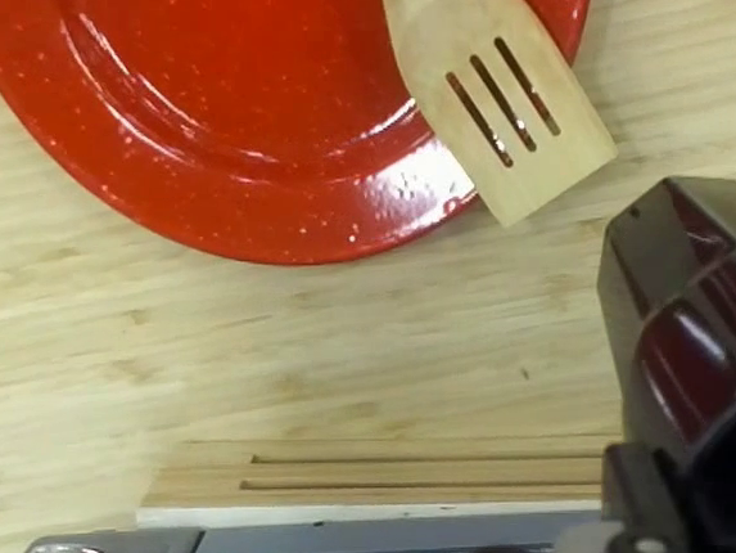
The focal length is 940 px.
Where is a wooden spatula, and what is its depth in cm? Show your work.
Pixel: (506, 109)
Edges: (410, 93), (532, 12)
Size in the image = √((532 - 410)² + (93 - 12)²) = 146 px
Actual size ≈ 5.8 cm
Distance = focal length × actual size / size in the image = 940 × 5.8 / 146 = 37.3 cm
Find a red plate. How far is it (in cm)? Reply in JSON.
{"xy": [181, 45], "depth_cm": 40.4}
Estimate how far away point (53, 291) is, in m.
0.46
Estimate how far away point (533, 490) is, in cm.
45.4
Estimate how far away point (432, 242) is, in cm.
44.8
